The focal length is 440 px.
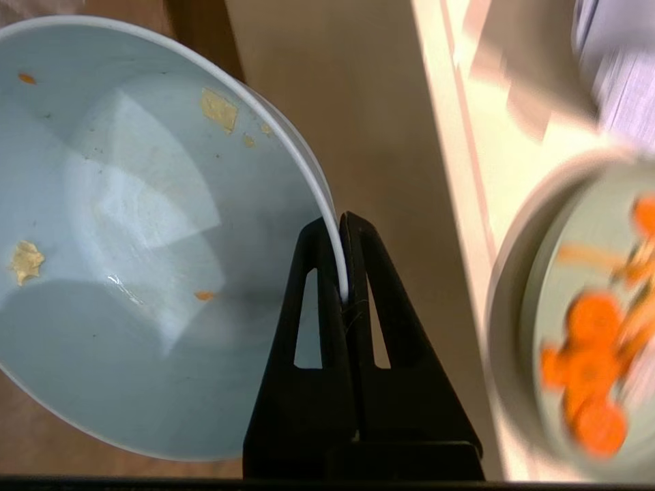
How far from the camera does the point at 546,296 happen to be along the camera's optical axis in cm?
25.4

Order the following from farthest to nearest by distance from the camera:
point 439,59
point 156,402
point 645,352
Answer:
point 645,352 → point 439,59 → point 156,402

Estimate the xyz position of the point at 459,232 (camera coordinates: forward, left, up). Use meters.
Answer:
(0.240, -0.070, 0.007)

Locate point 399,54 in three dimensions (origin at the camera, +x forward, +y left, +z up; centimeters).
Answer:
(23.9, -3.8, 10.2)

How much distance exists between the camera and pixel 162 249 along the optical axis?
16.1 cm

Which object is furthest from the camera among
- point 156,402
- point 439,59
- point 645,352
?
point 645,352

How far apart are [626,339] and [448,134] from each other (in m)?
0.17

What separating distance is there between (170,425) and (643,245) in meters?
0.30

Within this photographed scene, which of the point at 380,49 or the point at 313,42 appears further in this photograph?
the point at 313,42

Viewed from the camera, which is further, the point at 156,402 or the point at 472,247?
the point at 472,247

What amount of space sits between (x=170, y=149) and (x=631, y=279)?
0.933 ft

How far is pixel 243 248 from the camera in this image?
0.16 m

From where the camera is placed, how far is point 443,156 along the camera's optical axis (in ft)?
0.77

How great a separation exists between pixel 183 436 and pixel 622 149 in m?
0.30

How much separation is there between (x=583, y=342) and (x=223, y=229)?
8.90 inches

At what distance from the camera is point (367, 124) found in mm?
279

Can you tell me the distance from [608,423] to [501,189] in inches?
6.25

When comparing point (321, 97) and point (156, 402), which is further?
point (321, 97)

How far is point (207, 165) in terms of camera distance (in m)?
0.15

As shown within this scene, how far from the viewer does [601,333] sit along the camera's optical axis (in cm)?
27.2

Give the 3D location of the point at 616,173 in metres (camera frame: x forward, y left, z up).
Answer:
(0.278, -0.176, 0.044)

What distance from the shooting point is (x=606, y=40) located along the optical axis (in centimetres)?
19.2

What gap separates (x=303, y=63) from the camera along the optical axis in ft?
1.09
